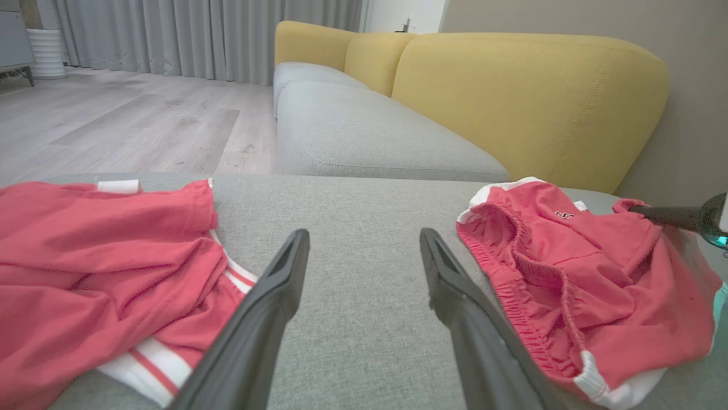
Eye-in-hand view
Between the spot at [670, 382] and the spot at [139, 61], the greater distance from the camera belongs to the spot at [139, 61].
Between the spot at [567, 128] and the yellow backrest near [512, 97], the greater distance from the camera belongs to the yellow backrest near [512, 97].
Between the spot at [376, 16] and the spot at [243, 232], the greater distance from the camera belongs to the spot at [376, 16].
